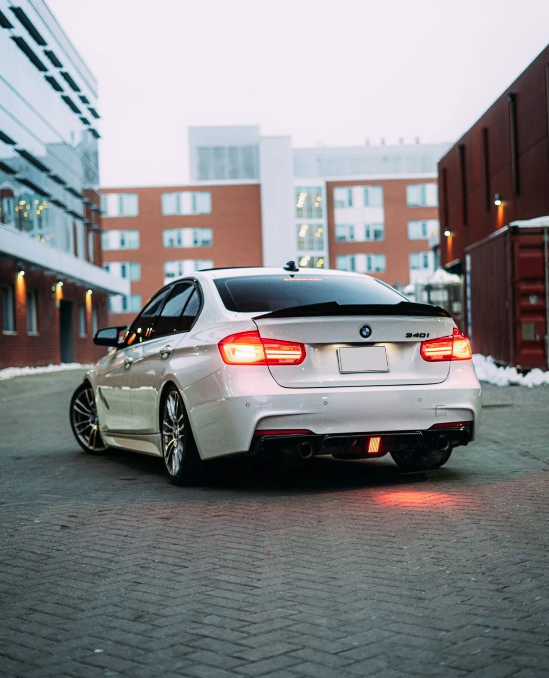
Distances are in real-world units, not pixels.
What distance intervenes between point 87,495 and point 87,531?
4.48ft

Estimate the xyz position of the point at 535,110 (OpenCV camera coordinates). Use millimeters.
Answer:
(6297, -5512, 24906)

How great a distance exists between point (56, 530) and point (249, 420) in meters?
1.37

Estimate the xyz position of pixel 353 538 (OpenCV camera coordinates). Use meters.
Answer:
(0.41, 1.04, 5.36)

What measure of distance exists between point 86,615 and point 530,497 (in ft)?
11.3

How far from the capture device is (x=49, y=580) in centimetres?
464

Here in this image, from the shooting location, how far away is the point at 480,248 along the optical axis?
22.2 metres

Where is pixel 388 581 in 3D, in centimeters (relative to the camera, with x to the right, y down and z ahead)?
(49, 105, 445)

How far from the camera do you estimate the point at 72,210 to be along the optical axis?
47125 mm

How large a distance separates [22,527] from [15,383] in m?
22.2

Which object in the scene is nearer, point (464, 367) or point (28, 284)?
point (464, 367)

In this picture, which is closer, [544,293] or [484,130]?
[544,293]

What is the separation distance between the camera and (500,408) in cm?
1355

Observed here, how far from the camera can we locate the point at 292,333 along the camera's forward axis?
658cm

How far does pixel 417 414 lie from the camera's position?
267 inches

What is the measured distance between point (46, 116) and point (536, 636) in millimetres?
41522

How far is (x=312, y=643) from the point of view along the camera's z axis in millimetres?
3568

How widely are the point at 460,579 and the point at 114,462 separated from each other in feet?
17.0

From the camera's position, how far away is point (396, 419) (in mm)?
6719

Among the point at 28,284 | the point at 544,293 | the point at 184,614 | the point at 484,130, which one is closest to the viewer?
the point at 184,614

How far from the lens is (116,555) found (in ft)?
16.8

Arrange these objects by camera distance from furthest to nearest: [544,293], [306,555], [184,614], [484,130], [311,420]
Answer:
1. [484,130]
2. [544,293]
3. [311,420]
4. [306,555]
5. [184,614]

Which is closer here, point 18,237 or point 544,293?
point 544,293
